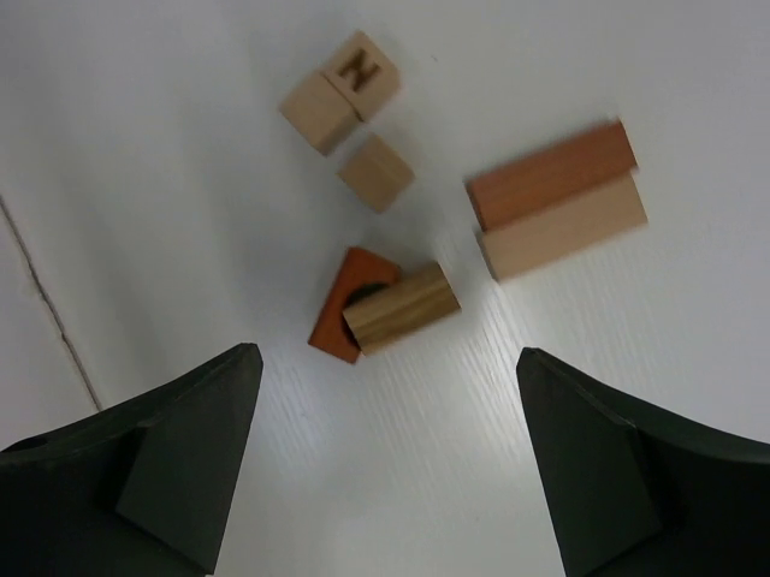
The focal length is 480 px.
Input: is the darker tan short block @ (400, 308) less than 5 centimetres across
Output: yes
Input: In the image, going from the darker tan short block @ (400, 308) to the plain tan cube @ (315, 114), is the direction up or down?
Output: up
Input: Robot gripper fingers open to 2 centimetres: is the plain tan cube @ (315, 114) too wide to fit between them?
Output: yes
